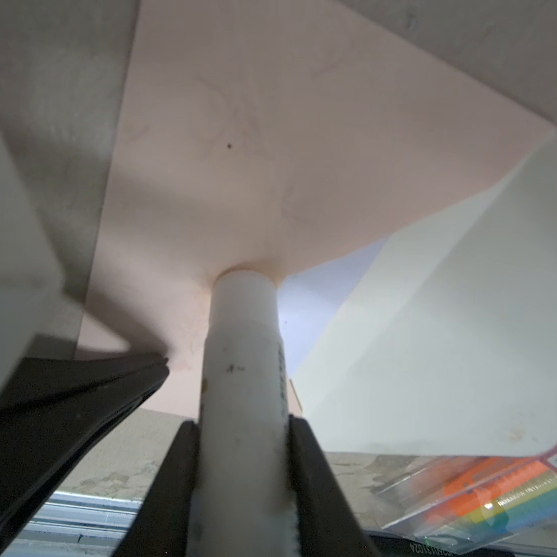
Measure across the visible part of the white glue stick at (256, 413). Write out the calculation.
Actual size ≈ 2.2 cm
Endpoints: (200, 413), (287, 413)
Apparent size = 287 − 200 = 87 px
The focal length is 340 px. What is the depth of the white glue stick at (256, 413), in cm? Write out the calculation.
Distance from the camera = focal length × actual size ÷ apparent size = 340 × 2.2 ÷ 87 = 8.6 cm
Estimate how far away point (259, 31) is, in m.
0.079
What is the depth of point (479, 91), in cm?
8.8
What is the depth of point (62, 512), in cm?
22.0
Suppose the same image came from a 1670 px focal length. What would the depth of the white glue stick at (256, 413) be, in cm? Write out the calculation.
Distance from the camera = focal length × actual size ÷ apparent size = 1670 × 2.2 ÷ 87 = 42.2 cm
